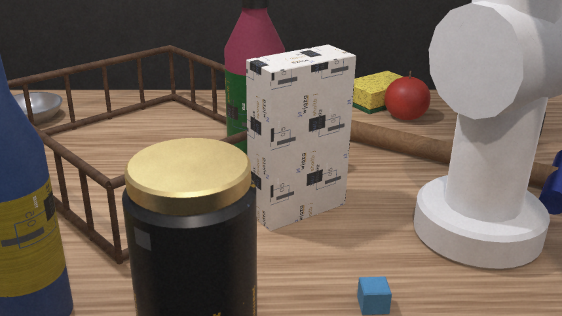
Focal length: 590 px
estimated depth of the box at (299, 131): 52.8cm.
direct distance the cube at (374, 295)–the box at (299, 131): 16.0cm.
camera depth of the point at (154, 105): 83.4cm.
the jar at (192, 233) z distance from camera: 33.3cm.
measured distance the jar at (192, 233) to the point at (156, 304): 6.1cm.
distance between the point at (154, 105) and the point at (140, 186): 51.7cm.
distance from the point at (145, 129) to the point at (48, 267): 36.1cm.
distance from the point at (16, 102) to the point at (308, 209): 28.9cm.
